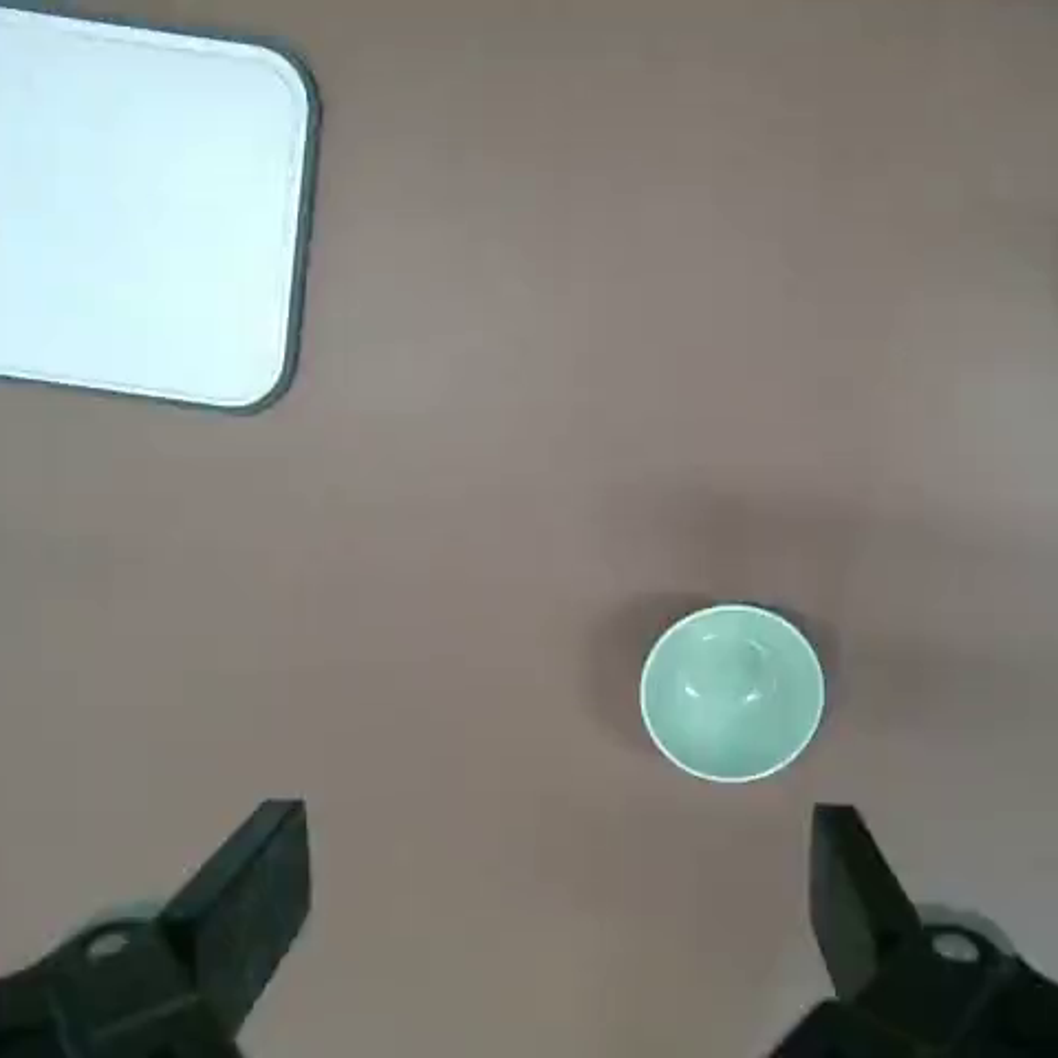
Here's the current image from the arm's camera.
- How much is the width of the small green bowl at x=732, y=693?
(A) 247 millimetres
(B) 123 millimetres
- (B)
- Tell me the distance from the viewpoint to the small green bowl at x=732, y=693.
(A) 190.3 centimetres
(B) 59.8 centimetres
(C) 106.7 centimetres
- (B)
